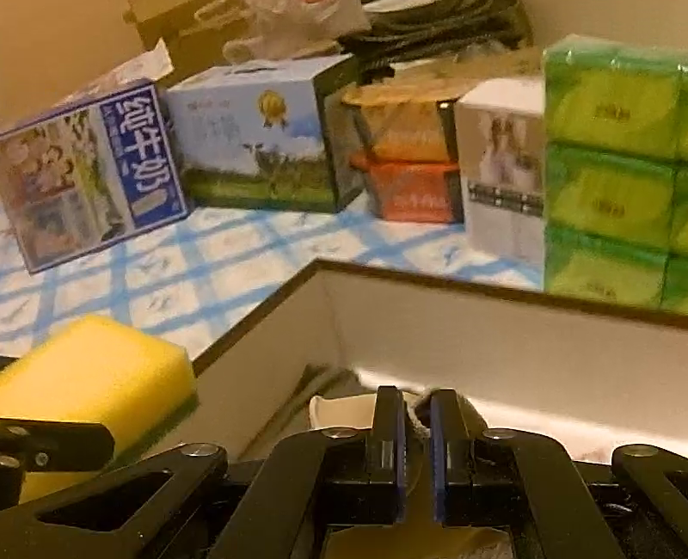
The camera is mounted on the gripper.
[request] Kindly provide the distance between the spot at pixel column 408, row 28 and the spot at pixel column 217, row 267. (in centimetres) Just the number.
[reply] 81.2
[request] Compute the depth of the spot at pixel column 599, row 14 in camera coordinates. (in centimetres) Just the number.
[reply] 121.7
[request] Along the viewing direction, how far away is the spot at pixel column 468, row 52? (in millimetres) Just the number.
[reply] 1327
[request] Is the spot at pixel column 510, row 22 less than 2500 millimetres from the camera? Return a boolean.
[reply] True
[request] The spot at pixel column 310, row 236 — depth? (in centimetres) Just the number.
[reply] 85.7
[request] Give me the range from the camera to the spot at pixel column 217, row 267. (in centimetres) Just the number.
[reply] 83.4
